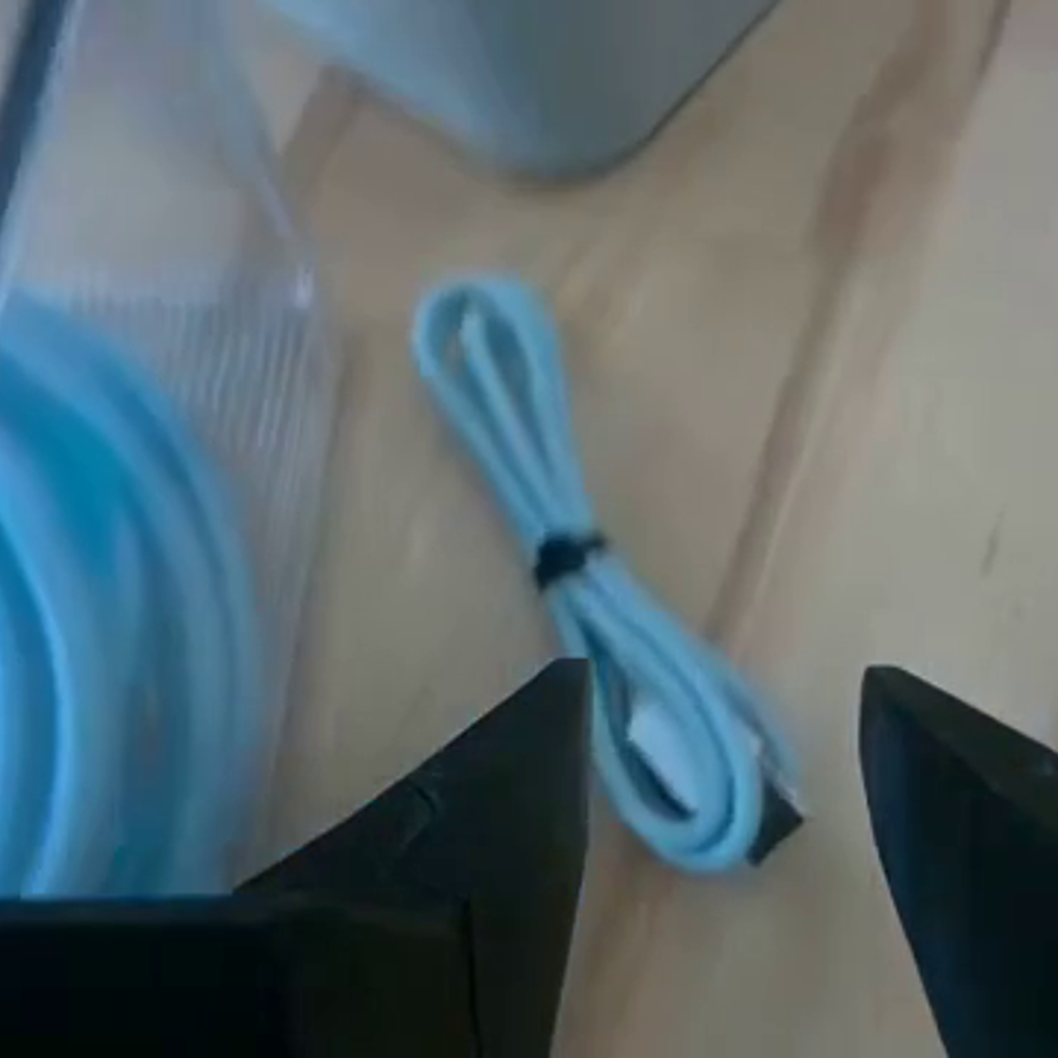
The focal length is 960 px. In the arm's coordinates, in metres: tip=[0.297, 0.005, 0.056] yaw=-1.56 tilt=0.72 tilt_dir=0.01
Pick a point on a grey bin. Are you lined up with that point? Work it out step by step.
Grey bin: pixel (551, 77)
Going straight down, the gripper lands at: (708, 753)
Gap right in the picture ≈ -0.026 m
Gap up in the picture ≈ 0.118 m
Picture right, in the arm's axes = (cos(yaw), sin(yaw)) = (cos(-1.56), sin(-1.56)) = (0.011, -1.000)
Picture up, in the arm's axes = (-sin(yaw), cos(yaw)) = (1.000, 0.011)
Move = gap right × picture right + gap up × picture up = -0.026 × (0.011, -1.000) + 0.118 × (1.000, 0.011) = (0.118, 0.027) m
New position = tip + move = (0.297, 0.005) + (0.118, 0.027) = (0.415, 0.032) m
Length of the move = √(0.118² + 0.027²) = 0.121 m
Lined up (within 0.02 m)? 0.121 ≥ 0.02, so no
